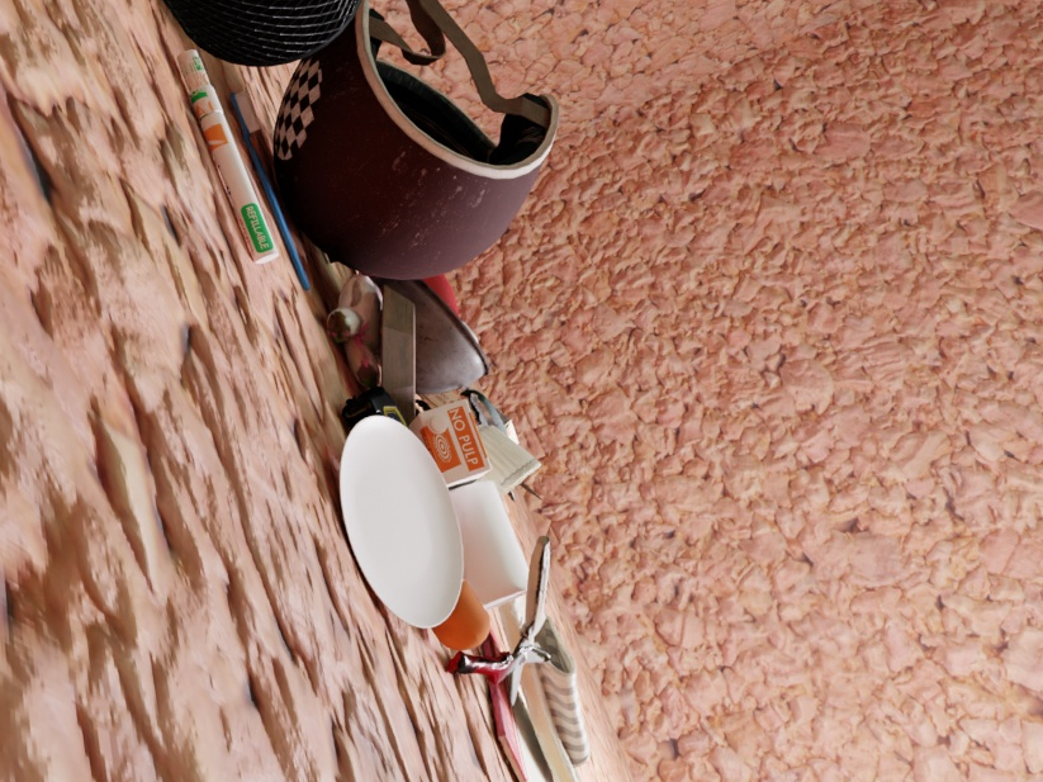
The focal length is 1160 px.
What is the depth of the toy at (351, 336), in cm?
97.0
